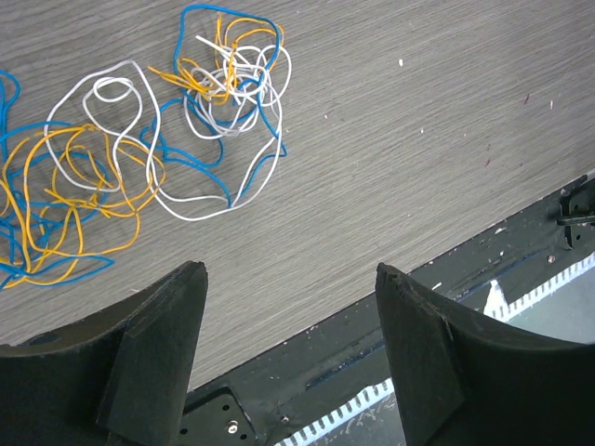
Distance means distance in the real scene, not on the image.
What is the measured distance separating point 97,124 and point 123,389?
0.21 m

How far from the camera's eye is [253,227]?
29.8 cm

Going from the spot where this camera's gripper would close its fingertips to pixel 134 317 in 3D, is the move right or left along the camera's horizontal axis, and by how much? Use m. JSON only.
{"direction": "left", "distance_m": 0.036}

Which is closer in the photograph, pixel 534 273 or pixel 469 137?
pixel 469 137

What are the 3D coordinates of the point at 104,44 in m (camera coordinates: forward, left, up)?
(0.232, 0.125, 0.116)

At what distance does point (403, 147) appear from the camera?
1.065 ft

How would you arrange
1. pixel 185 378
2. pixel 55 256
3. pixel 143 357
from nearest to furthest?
1. pixel 143 357
2. pixel 185 378
3. pixel 55 256

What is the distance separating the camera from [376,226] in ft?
1.10

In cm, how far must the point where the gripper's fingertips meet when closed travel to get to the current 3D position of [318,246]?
17.4

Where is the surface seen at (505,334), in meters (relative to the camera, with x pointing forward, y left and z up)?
(0.075, -0.043, -0.023)

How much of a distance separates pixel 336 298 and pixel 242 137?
0.558 ft

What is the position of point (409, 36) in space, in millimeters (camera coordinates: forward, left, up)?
(300, -92, 156)

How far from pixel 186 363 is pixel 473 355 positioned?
0.09 meters

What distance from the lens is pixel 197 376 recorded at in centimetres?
31.6

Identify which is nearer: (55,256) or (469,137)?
(55,256)

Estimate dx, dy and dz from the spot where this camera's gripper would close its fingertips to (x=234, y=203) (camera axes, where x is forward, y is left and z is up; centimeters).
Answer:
(13.4, 4.6, 3.5)

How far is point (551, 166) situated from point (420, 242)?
178 mm

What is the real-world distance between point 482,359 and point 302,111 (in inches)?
9.84

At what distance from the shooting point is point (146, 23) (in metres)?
0.24

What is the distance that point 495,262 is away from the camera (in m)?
0.40

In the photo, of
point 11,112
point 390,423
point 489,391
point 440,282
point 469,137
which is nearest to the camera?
point 489,391

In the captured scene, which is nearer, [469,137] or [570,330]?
[469,137]

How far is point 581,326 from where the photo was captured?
1.580ft

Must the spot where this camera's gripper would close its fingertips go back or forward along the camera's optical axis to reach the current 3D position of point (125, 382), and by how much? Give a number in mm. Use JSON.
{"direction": "back", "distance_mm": 71}

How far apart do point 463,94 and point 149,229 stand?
29.5 cm

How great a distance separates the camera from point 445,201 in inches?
14.02

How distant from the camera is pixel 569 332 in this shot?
47.7 centimetres
